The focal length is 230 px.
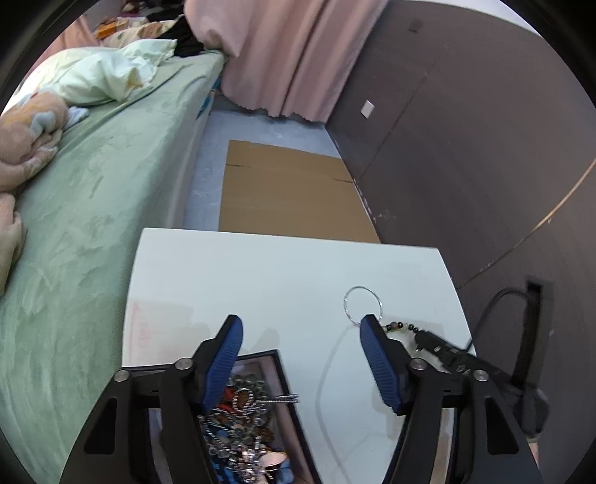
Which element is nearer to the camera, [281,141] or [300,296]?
[300,296]

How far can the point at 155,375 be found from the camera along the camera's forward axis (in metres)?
0.069

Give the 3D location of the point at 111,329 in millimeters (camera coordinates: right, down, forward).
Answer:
(-172, 64, 150)

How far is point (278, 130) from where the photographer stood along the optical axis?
4.193 ft

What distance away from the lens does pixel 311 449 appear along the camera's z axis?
14.9 cm

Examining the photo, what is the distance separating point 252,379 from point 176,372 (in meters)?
0.098

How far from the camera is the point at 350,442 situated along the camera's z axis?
16.0cm

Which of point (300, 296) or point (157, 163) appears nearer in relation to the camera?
point (300, 296)

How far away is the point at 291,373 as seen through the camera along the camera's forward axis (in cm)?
18.4

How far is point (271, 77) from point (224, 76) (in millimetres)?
289

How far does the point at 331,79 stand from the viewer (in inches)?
42.86

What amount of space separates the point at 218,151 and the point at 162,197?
0.811 m

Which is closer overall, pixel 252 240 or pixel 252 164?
pixel 252 240

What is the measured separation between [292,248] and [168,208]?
0.333 m

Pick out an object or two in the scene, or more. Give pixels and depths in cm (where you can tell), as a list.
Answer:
- beads [400, 328]: 23.8 cm
- dark wardrobe [466, 149]: 54.4 cm
- green sheet [93, 223]
- black-rimmed jewelry box [283, 376]: 13.1 cm

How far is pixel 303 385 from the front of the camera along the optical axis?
181mm

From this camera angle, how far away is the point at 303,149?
122.9 cm

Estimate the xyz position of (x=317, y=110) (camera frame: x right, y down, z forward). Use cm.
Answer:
(12.3, -99.7, 130.7)
